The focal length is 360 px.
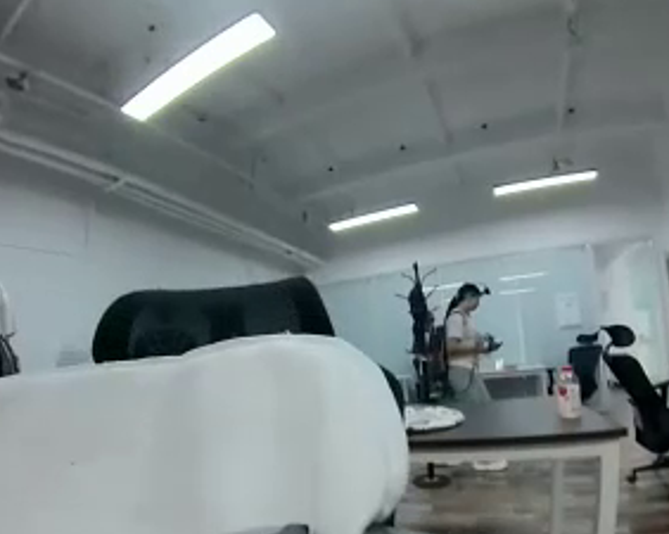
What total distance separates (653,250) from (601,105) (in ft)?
6.382

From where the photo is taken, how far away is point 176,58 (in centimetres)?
285.1

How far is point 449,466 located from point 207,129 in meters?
4.197

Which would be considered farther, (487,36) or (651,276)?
(651,276)

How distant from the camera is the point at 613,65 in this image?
293.9 centimetres

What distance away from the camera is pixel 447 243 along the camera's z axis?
5.077 m

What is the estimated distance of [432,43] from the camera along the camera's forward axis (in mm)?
3008

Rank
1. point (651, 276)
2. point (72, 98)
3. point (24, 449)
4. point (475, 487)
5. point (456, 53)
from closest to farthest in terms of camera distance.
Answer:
point (24, 449)
point (475, 487)
point (72, 98)
point (456, 53)
point (651, 276)

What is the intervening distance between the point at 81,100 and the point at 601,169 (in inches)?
232.32

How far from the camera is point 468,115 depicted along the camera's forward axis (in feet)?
12.969

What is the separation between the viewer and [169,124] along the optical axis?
366.9cm

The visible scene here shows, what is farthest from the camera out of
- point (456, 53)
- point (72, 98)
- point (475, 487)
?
point (456, 53)

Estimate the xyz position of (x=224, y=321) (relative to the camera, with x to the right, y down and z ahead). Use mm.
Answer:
(-169, 80, 531)

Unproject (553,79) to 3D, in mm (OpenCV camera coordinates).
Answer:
(2195, -2013, 3302)

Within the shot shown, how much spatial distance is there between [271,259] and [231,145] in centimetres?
189.2

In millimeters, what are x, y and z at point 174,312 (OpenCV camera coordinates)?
(-253, 64, 536)

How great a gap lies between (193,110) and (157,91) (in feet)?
4.935

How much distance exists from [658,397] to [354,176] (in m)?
4.213

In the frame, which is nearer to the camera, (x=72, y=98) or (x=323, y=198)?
(x=72, y=98)

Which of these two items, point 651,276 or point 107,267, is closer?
point 107,267

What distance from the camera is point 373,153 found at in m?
4.706

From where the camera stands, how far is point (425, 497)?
2.060 meters

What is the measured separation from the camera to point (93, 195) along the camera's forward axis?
3154mm
